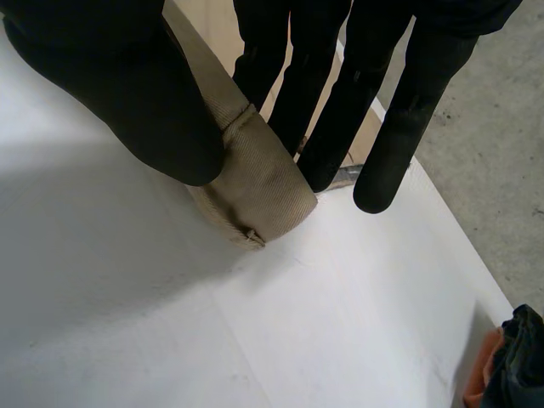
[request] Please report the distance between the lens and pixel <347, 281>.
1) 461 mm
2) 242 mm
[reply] 2
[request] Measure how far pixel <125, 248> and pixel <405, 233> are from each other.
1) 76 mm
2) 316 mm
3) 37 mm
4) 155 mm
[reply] 2
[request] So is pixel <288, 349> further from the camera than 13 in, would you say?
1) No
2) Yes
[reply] 1
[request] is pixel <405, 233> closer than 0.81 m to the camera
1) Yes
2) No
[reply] 1
